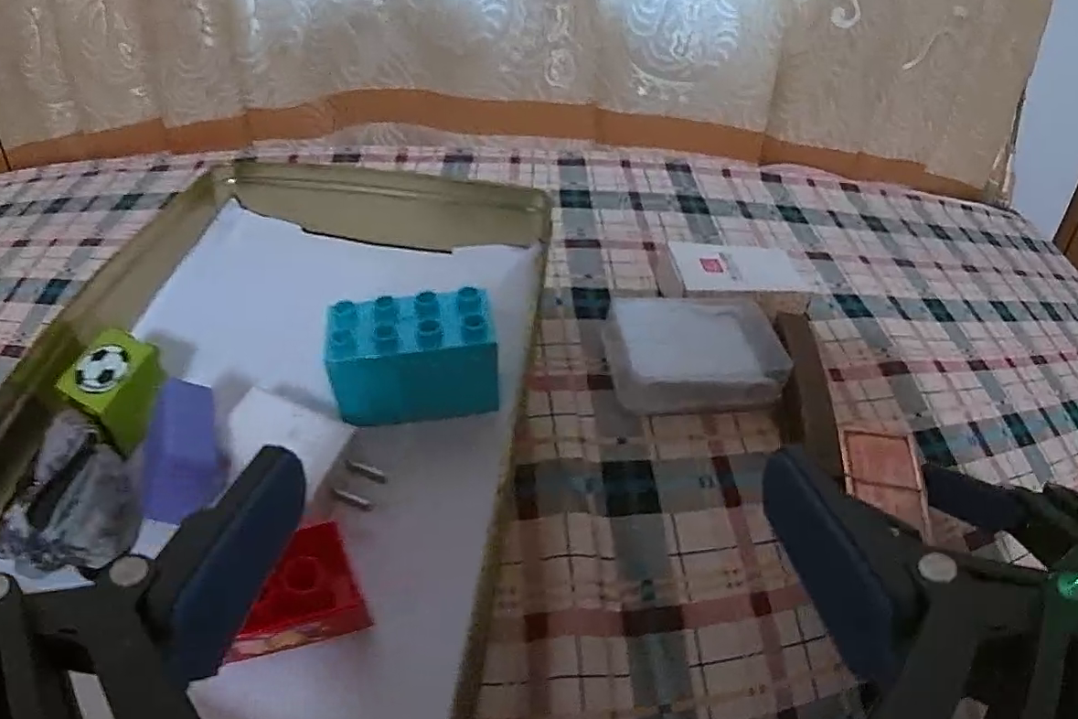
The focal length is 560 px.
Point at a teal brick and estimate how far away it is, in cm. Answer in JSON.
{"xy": [415, 358], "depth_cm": 19.5}
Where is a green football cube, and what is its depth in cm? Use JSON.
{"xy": [108, 374], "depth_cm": 17.3}
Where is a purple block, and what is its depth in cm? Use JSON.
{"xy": [181, 443], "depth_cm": 14.9}
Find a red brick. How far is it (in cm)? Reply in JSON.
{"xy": [300, 589], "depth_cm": 14.0}
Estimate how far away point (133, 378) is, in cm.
17.8
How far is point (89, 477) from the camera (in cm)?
13.7
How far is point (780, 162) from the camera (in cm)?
45.8
